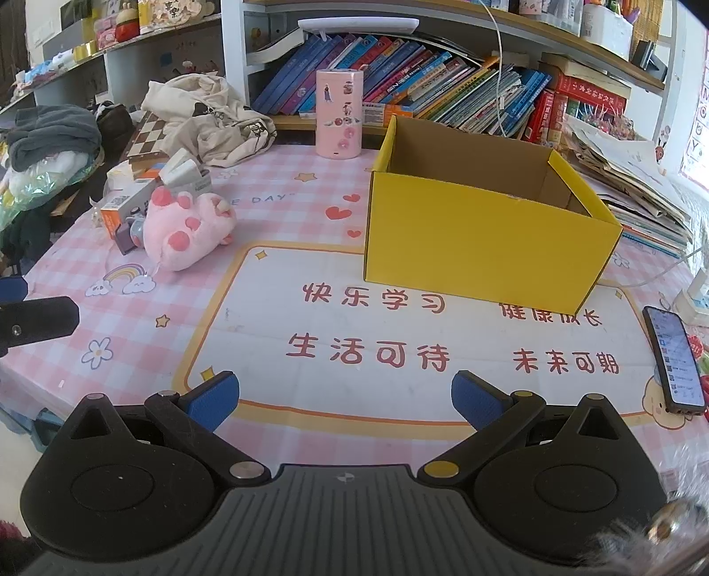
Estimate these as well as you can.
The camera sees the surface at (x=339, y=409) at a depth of 9.3 inches.
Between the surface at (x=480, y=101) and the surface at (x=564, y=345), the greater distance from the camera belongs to the surface at (x=480, y=101).
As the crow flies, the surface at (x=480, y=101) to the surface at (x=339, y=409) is 26.6 inches.
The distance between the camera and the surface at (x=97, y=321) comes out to 11.2 inches.
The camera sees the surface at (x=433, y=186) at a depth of 9.6 inches.
